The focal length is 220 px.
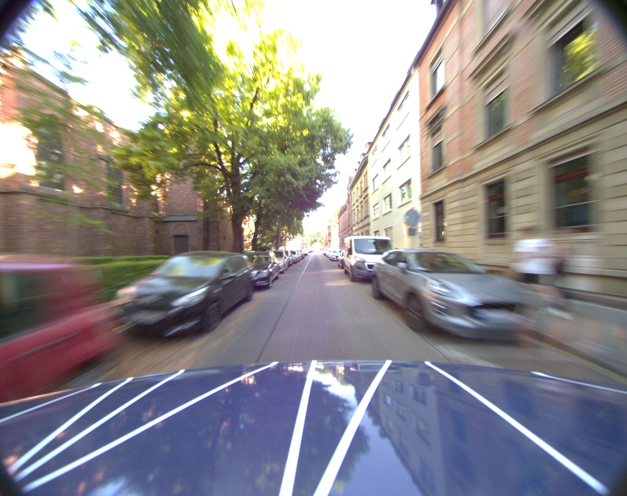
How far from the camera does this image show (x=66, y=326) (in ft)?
6.44

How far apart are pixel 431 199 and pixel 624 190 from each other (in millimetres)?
7216

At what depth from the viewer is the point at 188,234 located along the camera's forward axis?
26354 mm

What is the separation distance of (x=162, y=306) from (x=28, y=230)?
17.3 m

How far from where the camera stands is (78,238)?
16.9m

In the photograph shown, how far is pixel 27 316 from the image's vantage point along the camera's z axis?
1.68 meters

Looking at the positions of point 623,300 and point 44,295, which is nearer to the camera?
point 44,295

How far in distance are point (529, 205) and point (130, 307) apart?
982cm

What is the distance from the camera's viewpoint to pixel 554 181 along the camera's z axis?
591 centimetres

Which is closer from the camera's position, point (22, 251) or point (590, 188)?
point (590, 188)

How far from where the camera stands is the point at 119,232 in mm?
20424

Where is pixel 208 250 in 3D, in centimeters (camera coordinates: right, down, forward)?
(-1317, 4, 2736)

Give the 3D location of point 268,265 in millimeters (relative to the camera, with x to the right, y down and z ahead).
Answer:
(-1971, 650, 9434)

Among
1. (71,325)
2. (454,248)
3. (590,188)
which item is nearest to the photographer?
(71,325)

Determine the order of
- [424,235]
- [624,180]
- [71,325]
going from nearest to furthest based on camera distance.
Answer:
1. [71,325]
2. [624,180]
3. [424,235]

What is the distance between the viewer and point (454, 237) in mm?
9604

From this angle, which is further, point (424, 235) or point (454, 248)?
point (424, 235)

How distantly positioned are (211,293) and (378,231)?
19.8m

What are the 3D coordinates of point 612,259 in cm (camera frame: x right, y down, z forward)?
(619, 18, 458)

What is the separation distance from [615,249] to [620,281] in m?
0.66

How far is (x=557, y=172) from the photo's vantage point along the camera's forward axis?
591cm

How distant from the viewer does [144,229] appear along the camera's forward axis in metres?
22.5

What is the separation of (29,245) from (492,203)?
24.0m
